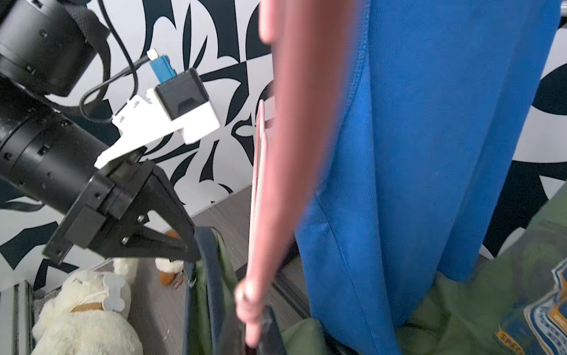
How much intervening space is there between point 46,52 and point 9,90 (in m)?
0.04

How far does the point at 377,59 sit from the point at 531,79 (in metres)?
0.20

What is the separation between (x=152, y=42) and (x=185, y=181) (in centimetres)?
31.3

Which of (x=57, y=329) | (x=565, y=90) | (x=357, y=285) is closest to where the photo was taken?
(x=357, y=285)

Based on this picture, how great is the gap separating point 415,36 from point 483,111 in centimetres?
12.8

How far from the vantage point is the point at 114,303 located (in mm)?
426

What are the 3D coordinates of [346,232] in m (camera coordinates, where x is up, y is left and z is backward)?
(-0.044, -0.055, -0.260)

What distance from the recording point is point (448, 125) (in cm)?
26.4

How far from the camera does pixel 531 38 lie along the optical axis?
0.27 meters

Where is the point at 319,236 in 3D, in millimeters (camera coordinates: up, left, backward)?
(-50, -32, -272)

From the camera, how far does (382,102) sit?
0.707 feet

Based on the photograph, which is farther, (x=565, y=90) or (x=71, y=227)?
(x=565, y=90)

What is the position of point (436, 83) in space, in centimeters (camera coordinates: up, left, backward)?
(7.1, -12.2, -23.2)

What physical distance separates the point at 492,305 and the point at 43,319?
621mm

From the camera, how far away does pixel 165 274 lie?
21.06 inches

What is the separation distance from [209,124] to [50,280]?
2.067 ft

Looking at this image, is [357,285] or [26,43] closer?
[26,43]

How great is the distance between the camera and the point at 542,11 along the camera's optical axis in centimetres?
26.1

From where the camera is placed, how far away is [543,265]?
32.5 centimetres

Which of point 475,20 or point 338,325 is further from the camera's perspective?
point 338,325

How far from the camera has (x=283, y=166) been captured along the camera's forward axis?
0.206 feet

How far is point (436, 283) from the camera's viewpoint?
0.45 metres

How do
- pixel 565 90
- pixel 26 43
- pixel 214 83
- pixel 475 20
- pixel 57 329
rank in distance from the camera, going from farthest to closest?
pixel 214 83 → pixel 565 90 → pixel 57 329 → pixel 475 20 → pixel 26 43
